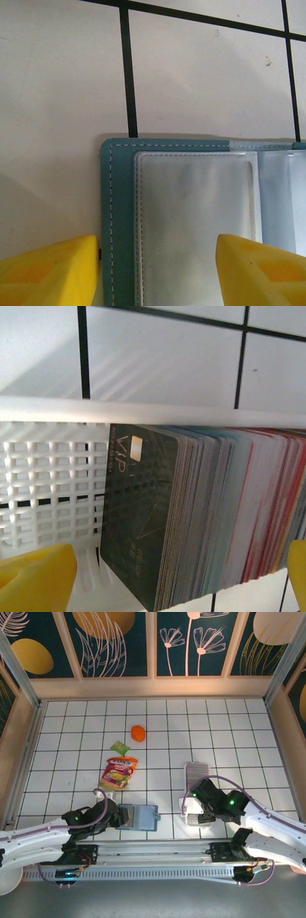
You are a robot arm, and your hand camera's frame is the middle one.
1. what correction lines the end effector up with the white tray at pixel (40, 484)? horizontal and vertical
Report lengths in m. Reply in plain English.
0.071 m left and 0.005 m up in the gripper's own frame.
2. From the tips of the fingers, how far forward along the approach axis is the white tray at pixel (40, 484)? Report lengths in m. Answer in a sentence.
It's 0.042 m.
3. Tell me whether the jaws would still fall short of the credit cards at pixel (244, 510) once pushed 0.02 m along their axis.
Yep
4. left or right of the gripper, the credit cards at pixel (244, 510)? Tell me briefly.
Should be right.
